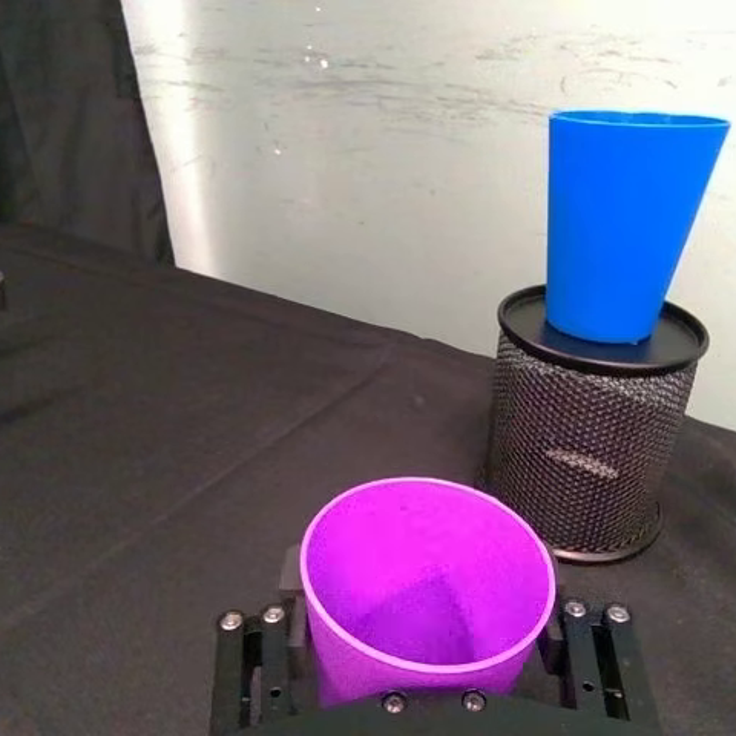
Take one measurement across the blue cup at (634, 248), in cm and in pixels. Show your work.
Real size: about 9.4 cm
Edge pixels: (631, 342), (640, 112)
Size in pixels = sqrt((640 - 631)^2 + (342 - 112)^2) = 230 px
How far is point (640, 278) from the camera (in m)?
0.225
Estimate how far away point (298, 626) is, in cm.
13.5
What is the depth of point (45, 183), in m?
0.792
